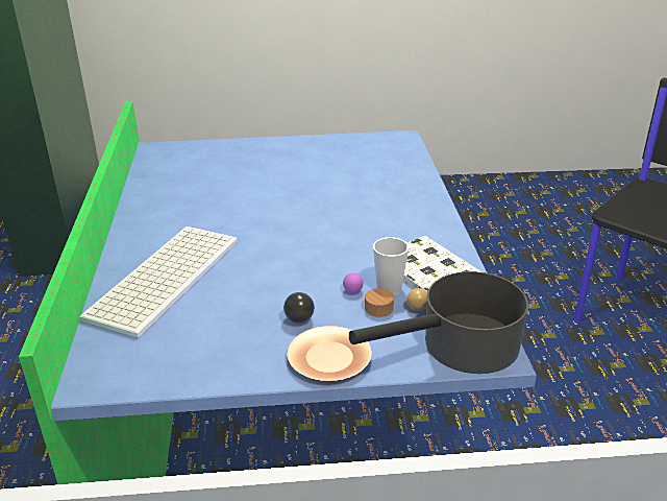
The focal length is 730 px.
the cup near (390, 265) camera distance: 4.5 feet
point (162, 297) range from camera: 4.6 feet
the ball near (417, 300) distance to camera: 4.4 feet
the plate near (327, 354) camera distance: 4.2 feet
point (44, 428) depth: 3.9 feet
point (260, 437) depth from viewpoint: 7.6 feet
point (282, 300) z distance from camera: 4.6 feet
